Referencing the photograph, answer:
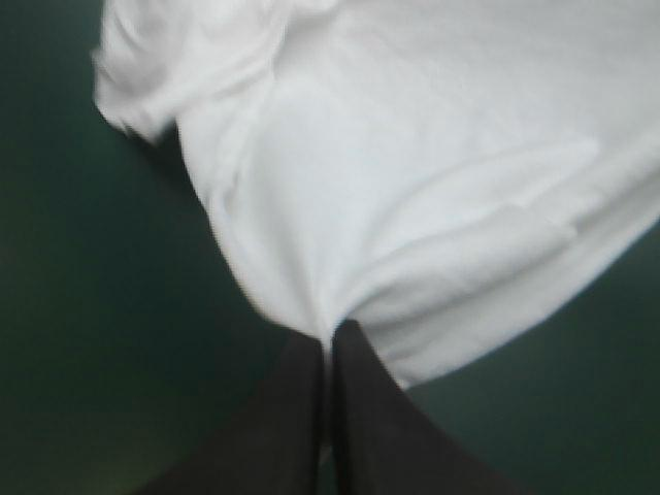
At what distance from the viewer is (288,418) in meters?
0.077

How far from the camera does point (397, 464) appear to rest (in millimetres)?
64

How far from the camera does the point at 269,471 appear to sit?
6.2 cm

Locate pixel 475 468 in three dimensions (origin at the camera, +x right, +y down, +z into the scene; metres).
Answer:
(0.019, 0.031, 0.064)

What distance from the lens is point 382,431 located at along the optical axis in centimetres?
7.3

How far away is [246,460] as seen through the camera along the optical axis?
6.5 cm

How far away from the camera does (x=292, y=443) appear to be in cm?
7.0

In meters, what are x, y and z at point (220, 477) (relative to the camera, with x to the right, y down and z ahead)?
(-0.012, 0.030, 0.061)

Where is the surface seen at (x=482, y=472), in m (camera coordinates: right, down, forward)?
(0.019, 0.031, 0.063)

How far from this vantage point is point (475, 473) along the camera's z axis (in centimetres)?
6.3

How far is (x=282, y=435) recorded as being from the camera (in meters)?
0.072

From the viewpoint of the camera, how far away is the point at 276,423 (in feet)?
0.246
